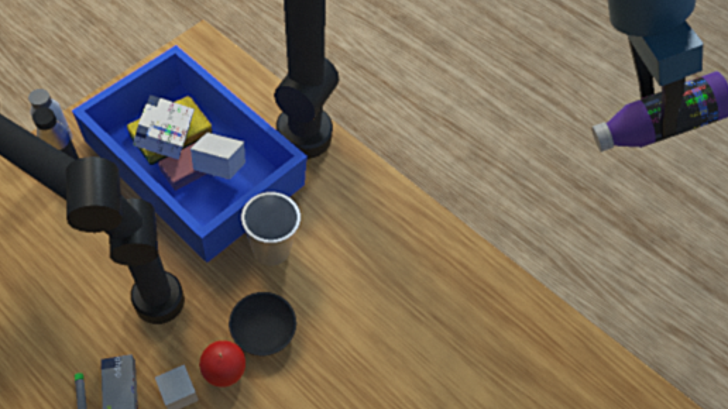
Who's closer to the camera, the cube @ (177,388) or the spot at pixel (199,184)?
The cube @ (177,388)

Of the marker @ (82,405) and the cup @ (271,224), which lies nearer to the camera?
The marker

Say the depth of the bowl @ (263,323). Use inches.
34.8 in

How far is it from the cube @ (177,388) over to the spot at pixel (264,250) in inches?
8.5 in

